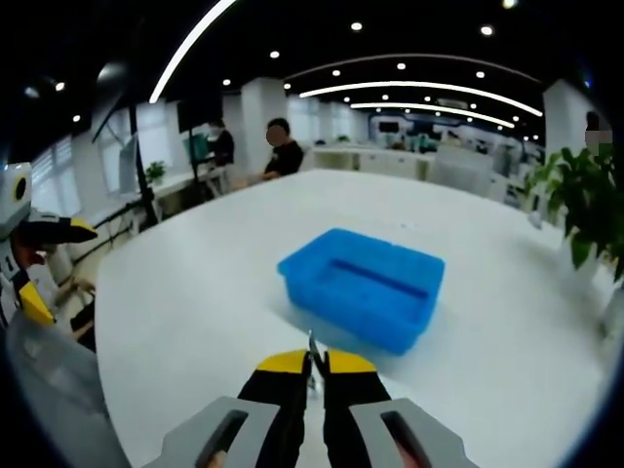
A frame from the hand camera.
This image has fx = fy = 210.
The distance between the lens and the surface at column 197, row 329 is 0.7 feet.
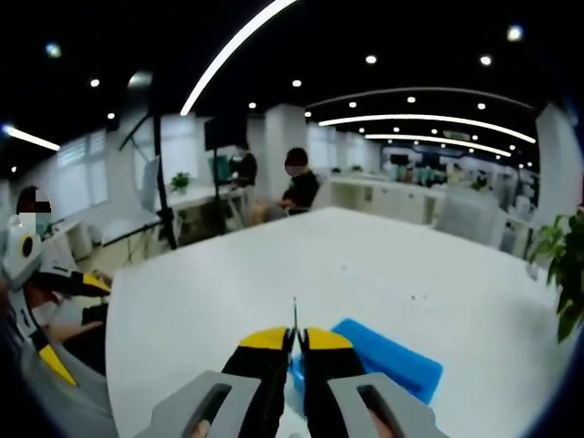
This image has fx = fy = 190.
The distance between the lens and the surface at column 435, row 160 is 12.0 feet.
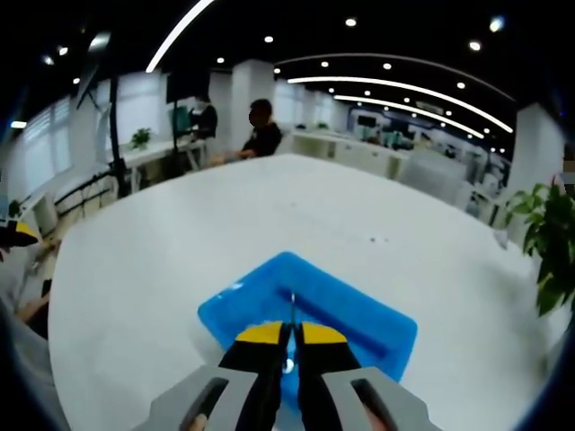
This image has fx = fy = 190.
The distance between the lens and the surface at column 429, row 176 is 3.2 feet.
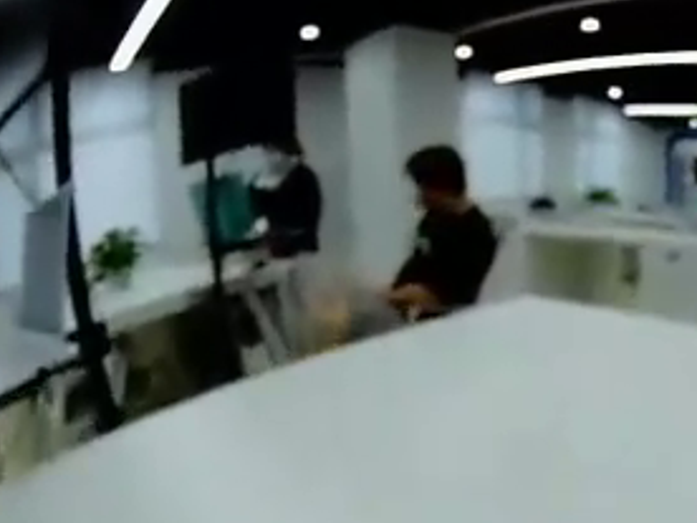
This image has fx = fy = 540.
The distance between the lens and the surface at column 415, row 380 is 2.4 feet.
